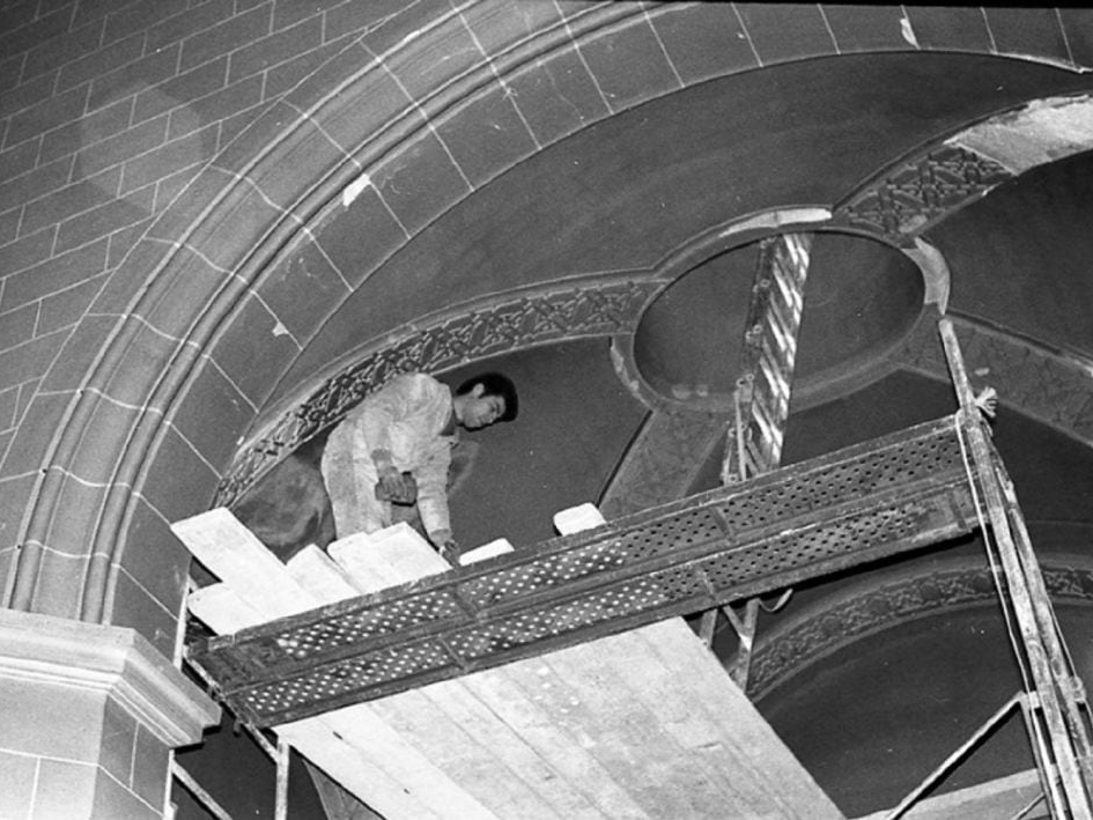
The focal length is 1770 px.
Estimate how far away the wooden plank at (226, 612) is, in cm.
594.1
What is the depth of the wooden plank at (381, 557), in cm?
577.7
